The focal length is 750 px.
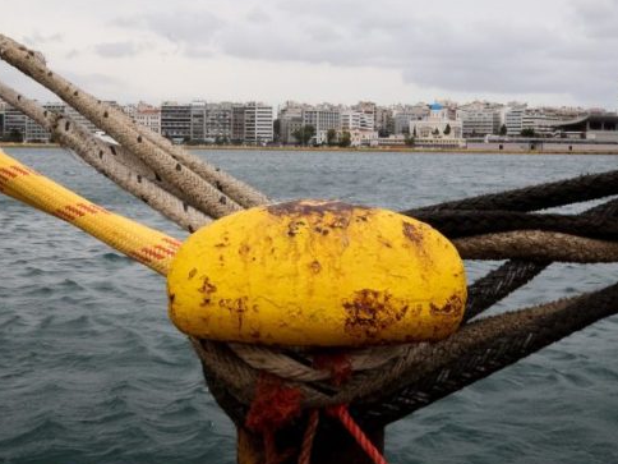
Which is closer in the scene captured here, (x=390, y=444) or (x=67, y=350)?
(x=390, y=444)

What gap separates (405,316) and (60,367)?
14.8 feet

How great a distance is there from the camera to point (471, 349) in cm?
196

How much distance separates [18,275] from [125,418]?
579cm

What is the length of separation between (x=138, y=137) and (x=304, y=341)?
1.26 meters

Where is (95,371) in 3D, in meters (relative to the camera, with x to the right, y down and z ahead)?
(-1.56, 1.01, 5.50)

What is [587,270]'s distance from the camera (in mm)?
10874

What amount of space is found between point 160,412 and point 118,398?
1.29 feet

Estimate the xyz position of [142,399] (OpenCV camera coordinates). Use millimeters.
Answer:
(-1081, 1077, 4902)

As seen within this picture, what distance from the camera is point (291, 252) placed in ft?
5.26

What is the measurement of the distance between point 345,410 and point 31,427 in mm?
3068

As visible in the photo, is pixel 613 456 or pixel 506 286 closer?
pixel 506 286

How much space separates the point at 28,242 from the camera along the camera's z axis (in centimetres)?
1324

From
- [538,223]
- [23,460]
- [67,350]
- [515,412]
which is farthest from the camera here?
[67,350]

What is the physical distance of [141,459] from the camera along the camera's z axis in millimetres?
3977

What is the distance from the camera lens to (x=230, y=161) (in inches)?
3114

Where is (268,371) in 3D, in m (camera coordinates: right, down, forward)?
(-0.09, 0.31, 1.72)

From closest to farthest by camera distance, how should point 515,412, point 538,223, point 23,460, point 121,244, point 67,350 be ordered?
point 538,223
point 121,244
point 23,460
point 515,412
point 67,350

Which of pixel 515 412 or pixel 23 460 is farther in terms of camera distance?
pixel 515 412

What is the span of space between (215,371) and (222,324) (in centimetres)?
25

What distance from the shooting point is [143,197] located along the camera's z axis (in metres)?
2.62

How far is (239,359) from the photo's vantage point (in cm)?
178

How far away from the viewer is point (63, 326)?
686 centimetres
